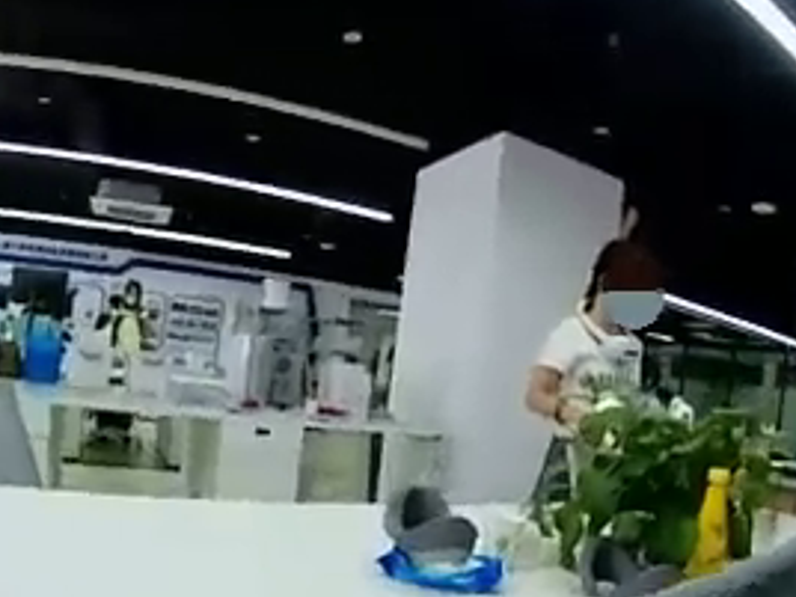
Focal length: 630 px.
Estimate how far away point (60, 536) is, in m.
0.77
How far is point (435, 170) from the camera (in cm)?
436.6
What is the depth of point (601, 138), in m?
3.73
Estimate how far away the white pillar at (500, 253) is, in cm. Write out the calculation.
Actual span ~ 188.5 cm
Edge pixels: (443, 431), (536, 146)
Apparent span = sqrt((536 - 443)**2 + (431 - 146)**2) = 300 px
Distance = focal length * actual span / apparent span = 630 * 188.5 / 300 = 395.9 cm
